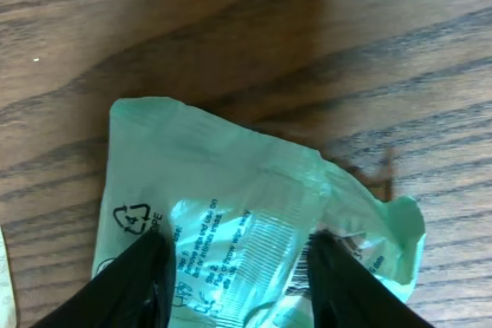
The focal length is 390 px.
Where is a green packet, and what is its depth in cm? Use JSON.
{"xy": [211, 182], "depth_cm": 8.4}
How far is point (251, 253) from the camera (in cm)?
8.4
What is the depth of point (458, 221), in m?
0.099
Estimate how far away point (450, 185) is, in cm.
9.5
